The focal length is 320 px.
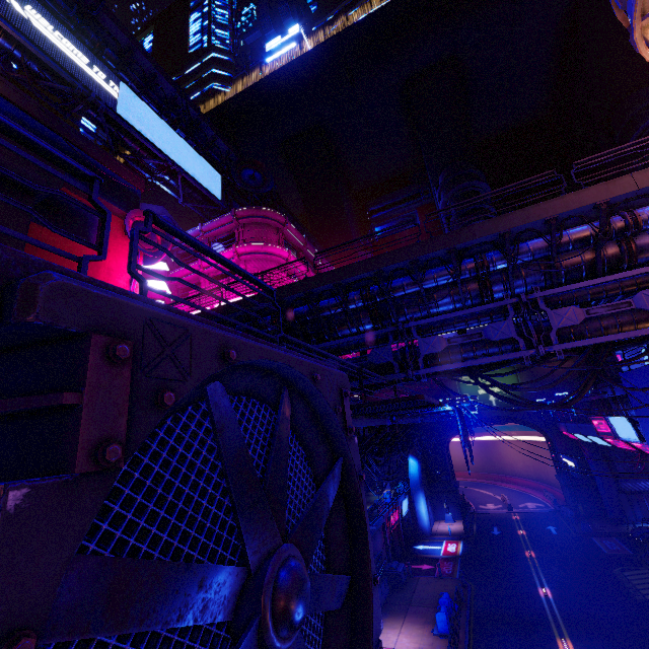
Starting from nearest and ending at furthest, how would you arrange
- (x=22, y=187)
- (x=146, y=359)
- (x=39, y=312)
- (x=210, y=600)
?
(x=39, y=312), (x=146, y=359), (x=210, y=600), (x=22, y=187)

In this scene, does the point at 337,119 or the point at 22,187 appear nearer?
the point at 22,187

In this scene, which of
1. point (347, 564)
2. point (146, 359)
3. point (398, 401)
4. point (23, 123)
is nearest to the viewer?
point (146, 359)

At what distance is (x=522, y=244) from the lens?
12875 millimetres

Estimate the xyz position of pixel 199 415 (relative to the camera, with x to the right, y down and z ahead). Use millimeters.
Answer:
(-1066, 772, 2762)

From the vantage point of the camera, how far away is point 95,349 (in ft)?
5.17

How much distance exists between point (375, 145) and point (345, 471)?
75.2 metres

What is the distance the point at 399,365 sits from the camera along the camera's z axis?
1498 centimetres

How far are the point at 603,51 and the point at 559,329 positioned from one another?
6318 centimetres

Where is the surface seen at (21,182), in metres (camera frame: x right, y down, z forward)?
(-2.35, -1.11, 2.52)

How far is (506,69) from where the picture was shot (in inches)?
2201

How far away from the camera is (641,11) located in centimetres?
1050

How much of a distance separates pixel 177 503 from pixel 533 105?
85918 mm

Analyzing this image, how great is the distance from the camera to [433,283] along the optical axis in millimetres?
14109

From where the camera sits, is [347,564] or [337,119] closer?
[347,564]

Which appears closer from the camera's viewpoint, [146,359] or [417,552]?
[146,359]

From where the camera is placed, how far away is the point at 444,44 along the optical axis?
5134cm

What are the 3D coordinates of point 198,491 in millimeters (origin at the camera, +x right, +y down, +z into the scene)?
(-979, 1293, 2516)

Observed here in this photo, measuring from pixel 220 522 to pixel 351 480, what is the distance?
86.2 inches

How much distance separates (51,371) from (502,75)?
77.7 metres

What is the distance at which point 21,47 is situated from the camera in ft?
74.6

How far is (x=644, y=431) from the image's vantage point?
18281mm

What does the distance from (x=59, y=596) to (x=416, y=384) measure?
132 ft
